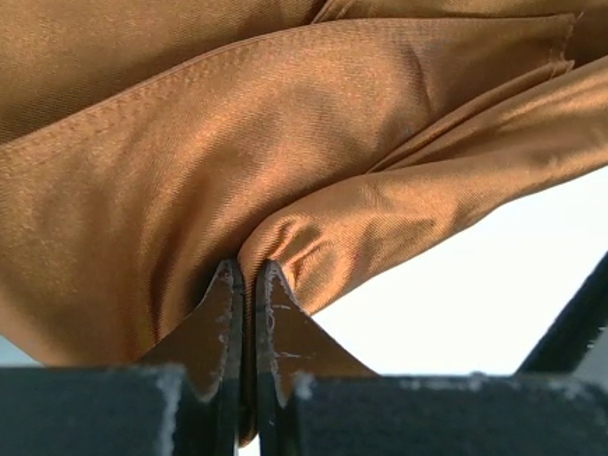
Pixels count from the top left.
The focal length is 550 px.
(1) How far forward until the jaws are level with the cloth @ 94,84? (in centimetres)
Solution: 2.0
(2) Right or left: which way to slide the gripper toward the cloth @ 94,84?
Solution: left
